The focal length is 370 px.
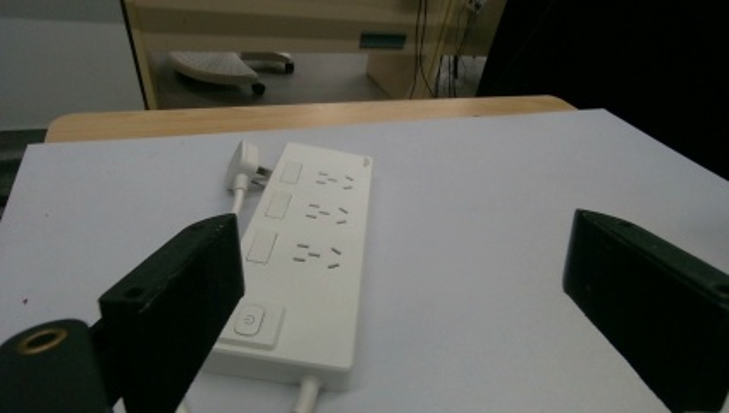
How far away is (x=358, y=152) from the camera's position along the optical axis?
41.2cm

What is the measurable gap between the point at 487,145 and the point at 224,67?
4.826 feet

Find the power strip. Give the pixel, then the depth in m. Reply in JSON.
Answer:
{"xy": [301, 250], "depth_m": 0.258}

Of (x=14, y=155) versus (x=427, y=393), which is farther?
(x=14, y=155)

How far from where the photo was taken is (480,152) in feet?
1.50

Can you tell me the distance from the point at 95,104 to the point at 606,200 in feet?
4.60

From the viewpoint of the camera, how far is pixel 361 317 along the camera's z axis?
0.26 metres

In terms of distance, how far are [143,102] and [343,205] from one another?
1.24m

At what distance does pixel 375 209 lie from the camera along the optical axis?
0.34m

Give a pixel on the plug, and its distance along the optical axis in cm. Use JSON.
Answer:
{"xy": [239, 169], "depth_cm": 30.9}

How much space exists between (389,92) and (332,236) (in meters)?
1.76

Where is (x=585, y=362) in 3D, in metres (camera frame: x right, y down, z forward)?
(0.153, 0.108, 0.257)

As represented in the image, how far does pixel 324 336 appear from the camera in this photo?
21.3 centimetres

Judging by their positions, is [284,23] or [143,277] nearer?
[143,277]

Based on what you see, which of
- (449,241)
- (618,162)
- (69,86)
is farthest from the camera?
(69,86)

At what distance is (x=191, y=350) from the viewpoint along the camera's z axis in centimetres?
7.4

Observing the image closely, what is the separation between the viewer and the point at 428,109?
0.57m

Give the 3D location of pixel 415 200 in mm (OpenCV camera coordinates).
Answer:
(49, -6, 363)

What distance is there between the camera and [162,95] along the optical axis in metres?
1.56
